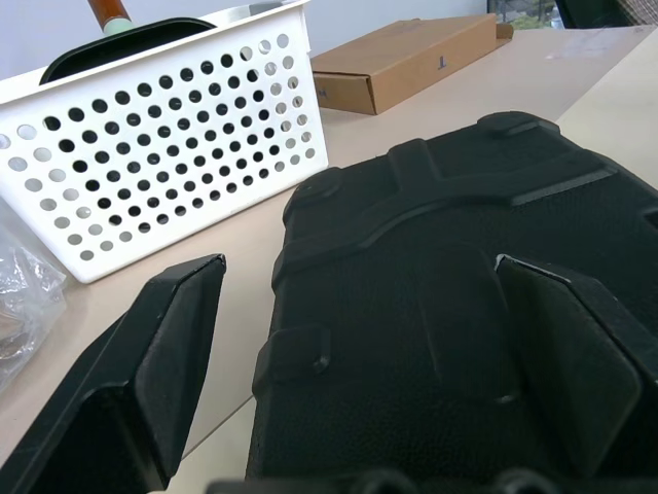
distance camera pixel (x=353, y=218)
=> 15.4 cm from the camera.
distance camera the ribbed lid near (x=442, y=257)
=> 12.4 cm from the camera.
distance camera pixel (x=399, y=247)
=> 13.3 cm from the camera.
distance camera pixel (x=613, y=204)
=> 12.6 cm from the camera.
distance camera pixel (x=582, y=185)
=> 13.6 cm from the camera.
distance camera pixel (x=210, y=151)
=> 30.1 cm from the camera.
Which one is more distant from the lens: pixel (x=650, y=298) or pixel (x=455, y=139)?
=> pixel (x=455, y=139)
